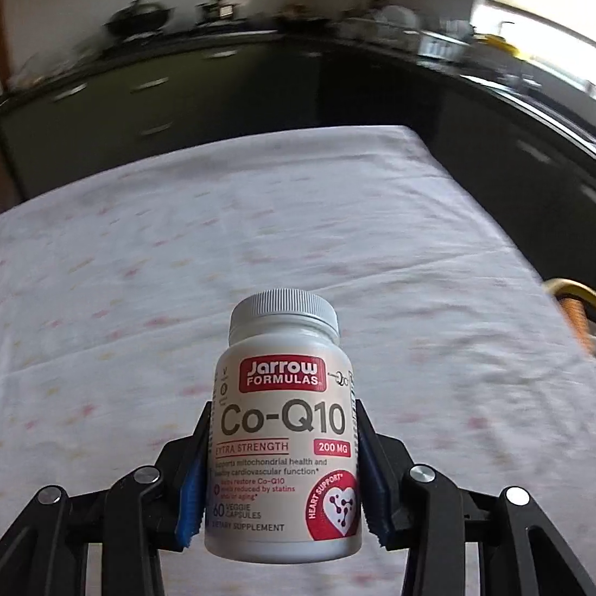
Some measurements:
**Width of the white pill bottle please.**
around 4.3 cm

